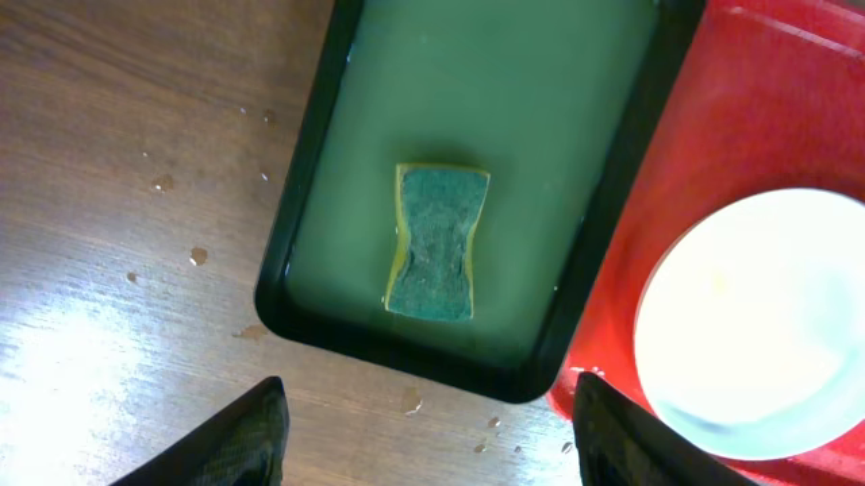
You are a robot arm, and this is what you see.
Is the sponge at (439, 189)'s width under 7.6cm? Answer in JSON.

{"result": true}

